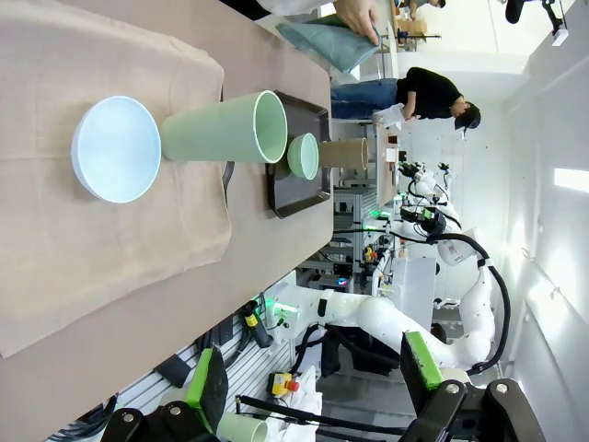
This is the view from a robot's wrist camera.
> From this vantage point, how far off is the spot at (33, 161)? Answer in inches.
11
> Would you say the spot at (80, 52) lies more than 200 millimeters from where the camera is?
yep
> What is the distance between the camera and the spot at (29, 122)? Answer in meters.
0.26
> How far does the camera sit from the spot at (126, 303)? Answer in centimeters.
43
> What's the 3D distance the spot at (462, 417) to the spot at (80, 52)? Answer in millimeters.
449
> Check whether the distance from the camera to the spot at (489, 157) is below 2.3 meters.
nope
